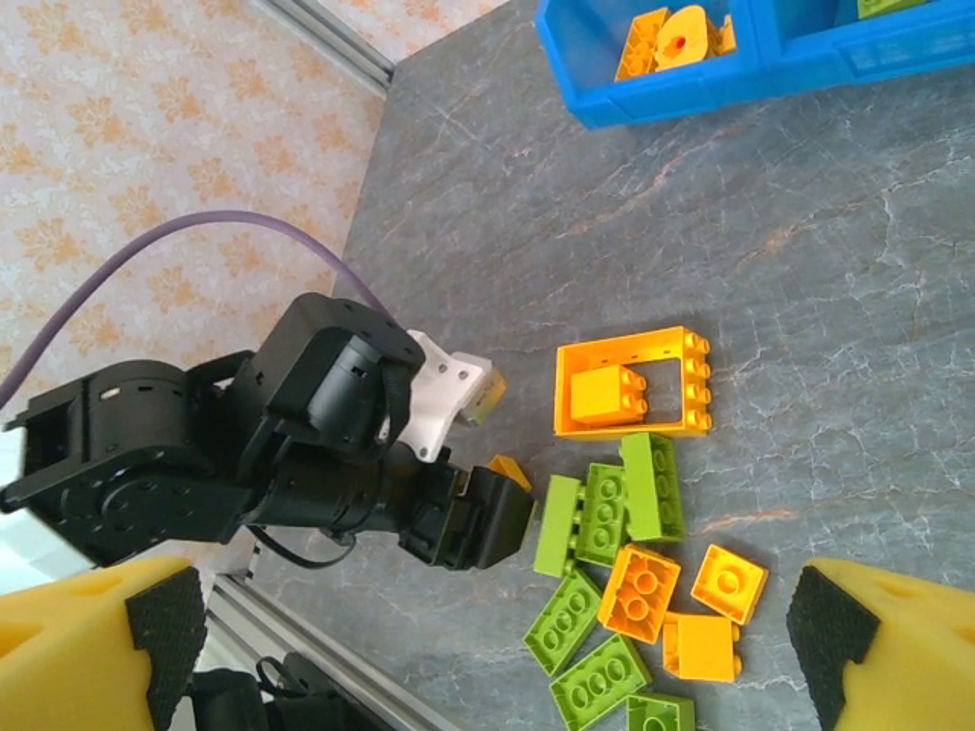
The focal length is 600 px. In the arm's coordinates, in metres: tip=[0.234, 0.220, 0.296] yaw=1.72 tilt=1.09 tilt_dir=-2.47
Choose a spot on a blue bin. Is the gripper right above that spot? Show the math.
Blue bin: at (797, 44)
Where the gripper would land: (901, 613)
Offset right in the picture ~ 0.034 m (measured parallel to the ground, though from here the point appears left of the landing spot)
Offset up in the picture ~ 0.301 m
Picture right, in the arm's axes = (cos(yaw), sin(yaw)) = (cos(1.72), sin(1.72)) = (-0.149, 0.989)
Picture up, in the arm's axes = (-sin(yaw), cos(yaw)) = (-0.989, -0.149)
Move = offset right * picture right + offset up * picture up = 0.034 * (-0.149, 0.989) + 0.301 * (-0.989, -0.149) = (-0.303, -0.011) m
New position = tip + move = (0.234, 0.220) + (-0.303, -0.011) = (-0.069, 0.209) m
Length of the move = sqrt((-0.303)**2 + (-0.011)**2) = 0.303 m
Lined up (within 0.02 m)? 0.303 >= 0.02, so no
